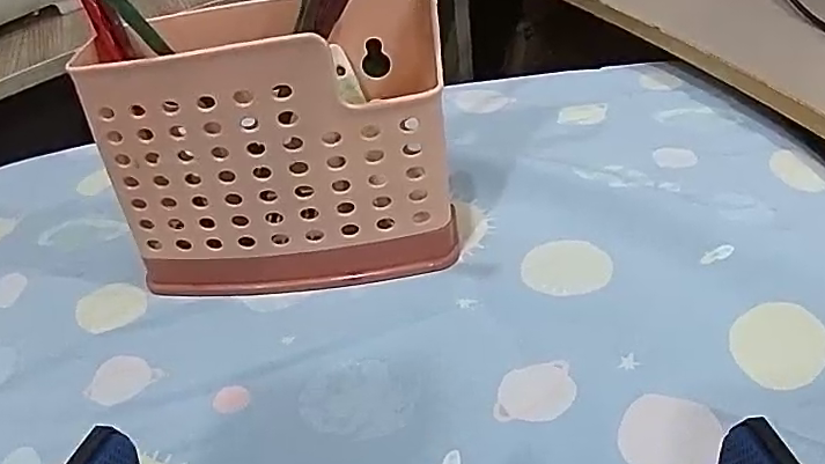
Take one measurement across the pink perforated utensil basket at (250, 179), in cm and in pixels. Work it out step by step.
Actual span ≈ 16.1 cm
Opposite edges: (246, 1), (287, 291)
Span in the image = sqrt((287 - 246)^2 + (291 - 1)^2) = 293 px
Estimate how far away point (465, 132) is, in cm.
51.0
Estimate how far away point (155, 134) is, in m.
0.340
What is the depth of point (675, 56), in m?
0.547
